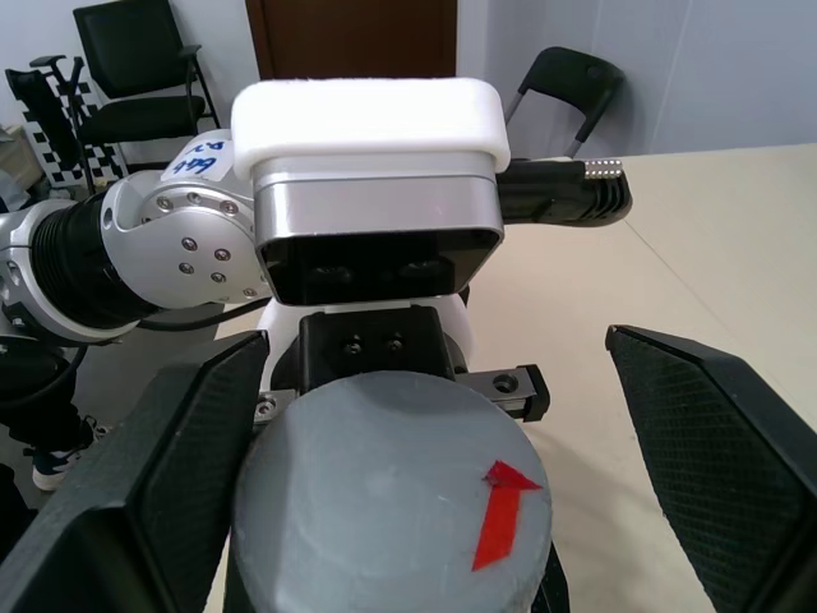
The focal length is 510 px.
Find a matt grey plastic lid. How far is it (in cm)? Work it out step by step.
Pixel: (364, 491)
Edges: (236, 492), (548, 492)
Size in the image = 548 - 236 = 312 px
True size ≈ 4.8 cm
Distance = focal length · true size / size in the image = 510 · 4.8 / 312 = 7.8 cm
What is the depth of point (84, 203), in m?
0.206
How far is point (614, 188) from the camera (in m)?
0.116
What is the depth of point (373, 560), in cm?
6.8
